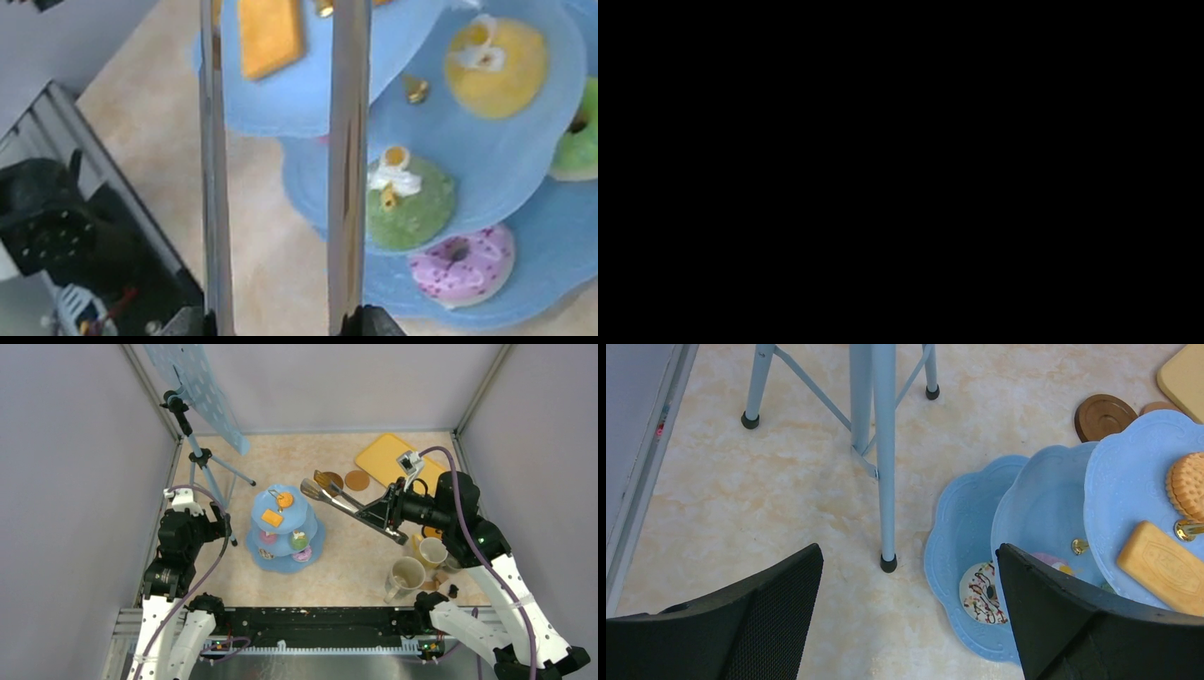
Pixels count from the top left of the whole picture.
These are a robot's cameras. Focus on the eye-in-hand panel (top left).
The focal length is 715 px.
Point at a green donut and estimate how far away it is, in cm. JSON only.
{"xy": [596, 129], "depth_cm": 43.8}
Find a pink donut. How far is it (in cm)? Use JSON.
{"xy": [461, 267], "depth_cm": 44.7}
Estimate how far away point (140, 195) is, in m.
0.70
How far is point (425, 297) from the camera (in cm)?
48.1
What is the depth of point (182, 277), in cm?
62.6
